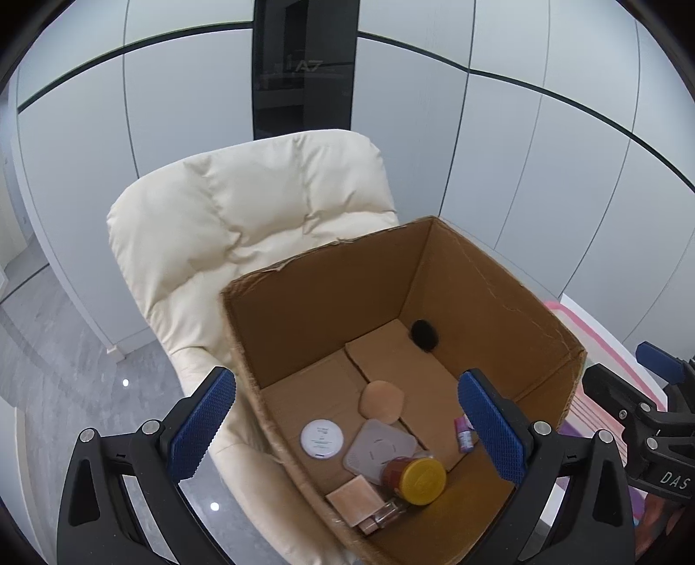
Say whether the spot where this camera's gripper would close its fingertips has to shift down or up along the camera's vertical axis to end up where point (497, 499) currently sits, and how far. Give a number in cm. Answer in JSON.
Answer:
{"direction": "down", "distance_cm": 11.8}

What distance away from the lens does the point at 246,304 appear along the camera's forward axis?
0.246 meters

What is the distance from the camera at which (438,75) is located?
0.877 meters

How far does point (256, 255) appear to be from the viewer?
427mm

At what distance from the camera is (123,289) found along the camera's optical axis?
687 millimetres

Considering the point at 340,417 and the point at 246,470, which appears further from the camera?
the point at 340,417

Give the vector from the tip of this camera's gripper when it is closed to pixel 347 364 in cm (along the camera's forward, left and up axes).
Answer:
(28.6, -0.5, -7.8)

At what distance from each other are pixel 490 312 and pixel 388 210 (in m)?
0.291

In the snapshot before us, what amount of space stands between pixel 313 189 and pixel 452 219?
4.294 ft

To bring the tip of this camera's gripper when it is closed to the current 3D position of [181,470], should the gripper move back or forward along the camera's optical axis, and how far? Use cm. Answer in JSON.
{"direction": "back", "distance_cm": 7.4}

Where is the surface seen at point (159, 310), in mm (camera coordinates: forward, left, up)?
(292, 246, -22)

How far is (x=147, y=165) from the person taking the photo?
1.764 feet

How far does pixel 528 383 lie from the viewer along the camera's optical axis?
0.942ft

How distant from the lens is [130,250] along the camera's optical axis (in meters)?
0.259

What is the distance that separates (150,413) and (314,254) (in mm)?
893

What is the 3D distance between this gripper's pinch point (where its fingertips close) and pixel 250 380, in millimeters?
76

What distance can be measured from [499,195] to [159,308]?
1.493 metres

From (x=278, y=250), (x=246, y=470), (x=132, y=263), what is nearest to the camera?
(x=246, y=470)

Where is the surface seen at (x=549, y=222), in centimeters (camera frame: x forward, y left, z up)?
(99.2, -100.4, 34.8)

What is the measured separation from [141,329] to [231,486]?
0.933m

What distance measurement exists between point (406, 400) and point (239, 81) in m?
0.886

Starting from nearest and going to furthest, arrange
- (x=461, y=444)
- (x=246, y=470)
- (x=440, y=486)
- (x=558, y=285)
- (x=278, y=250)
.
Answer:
(x=246, y=470) → (x=440, y=486) → (x=461, y=444) → (x=278, y=250) → (x=558, y=285)

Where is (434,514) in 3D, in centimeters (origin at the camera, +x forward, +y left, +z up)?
(18.0, -8.6, -21.3)

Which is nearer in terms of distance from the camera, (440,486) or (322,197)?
(440,486)

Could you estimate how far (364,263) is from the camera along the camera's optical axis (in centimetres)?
32.1

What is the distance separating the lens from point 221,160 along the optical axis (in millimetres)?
347

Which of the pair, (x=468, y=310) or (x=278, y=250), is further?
(x=278, y=250)
